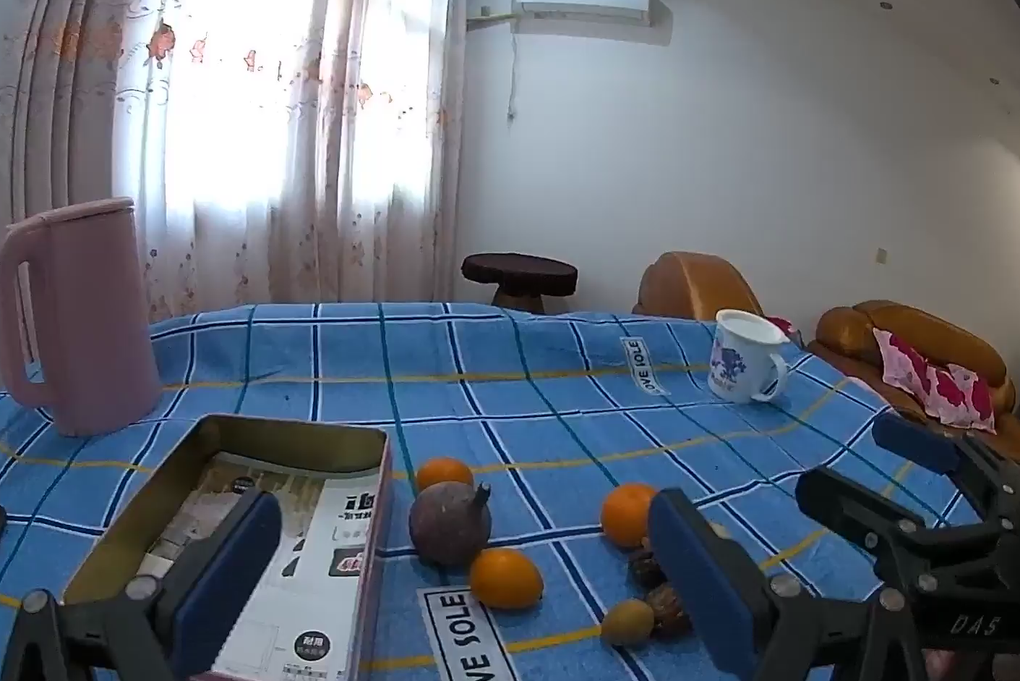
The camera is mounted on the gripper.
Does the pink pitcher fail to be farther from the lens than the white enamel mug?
yes
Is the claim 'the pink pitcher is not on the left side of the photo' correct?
no
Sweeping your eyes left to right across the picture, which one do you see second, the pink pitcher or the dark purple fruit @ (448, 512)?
the dark purple fruit
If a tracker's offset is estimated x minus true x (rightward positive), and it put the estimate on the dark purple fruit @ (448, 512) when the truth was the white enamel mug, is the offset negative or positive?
negative
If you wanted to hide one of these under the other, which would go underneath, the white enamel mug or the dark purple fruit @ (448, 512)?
the dark purple fruit
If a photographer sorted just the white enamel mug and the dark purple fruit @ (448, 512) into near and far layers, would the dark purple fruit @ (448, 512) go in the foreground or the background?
the foreground
